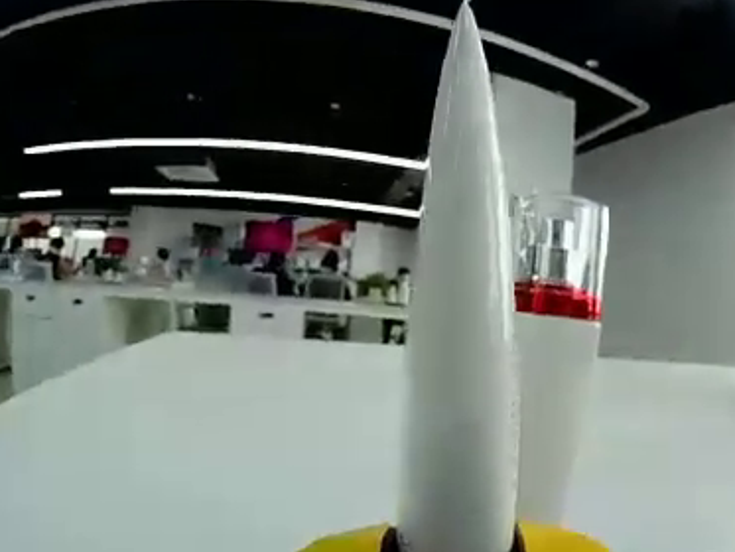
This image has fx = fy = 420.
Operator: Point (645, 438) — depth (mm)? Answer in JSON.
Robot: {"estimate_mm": 330}
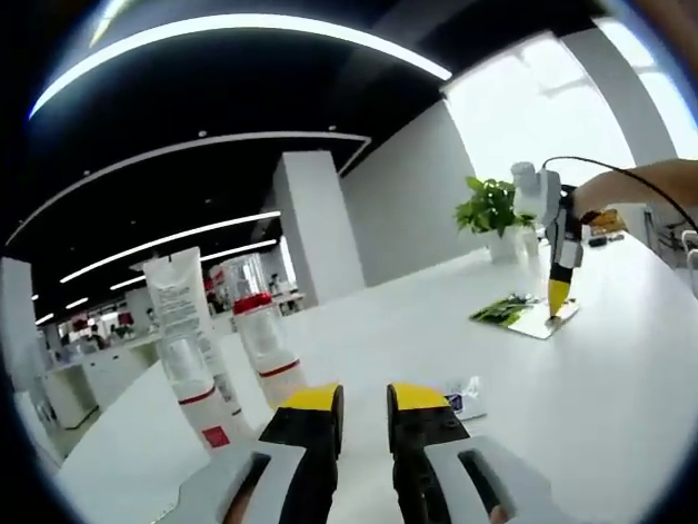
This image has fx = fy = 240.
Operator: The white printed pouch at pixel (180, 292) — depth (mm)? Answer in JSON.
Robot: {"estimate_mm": 169}
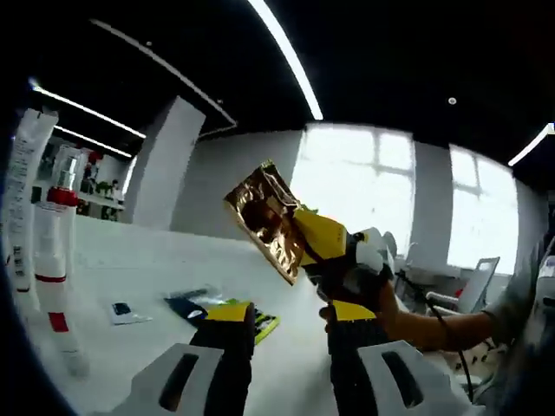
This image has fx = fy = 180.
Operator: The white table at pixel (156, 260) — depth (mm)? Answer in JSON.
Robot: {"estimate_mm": 368}
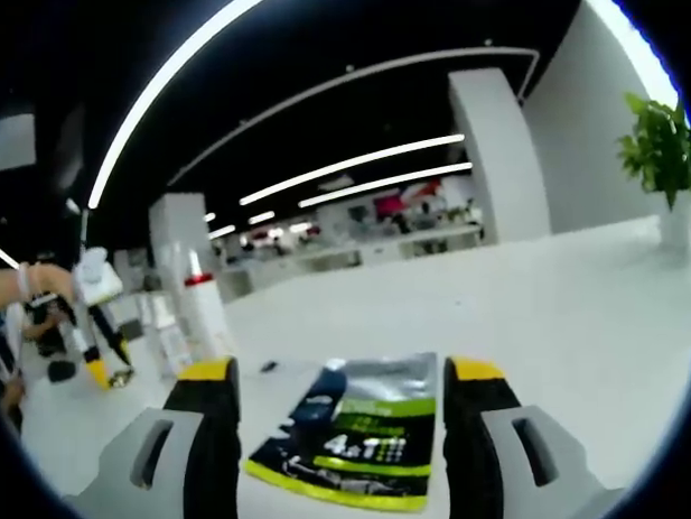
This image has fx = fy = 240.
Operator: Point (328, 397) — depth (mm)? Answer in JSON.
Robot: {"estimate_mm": 186}
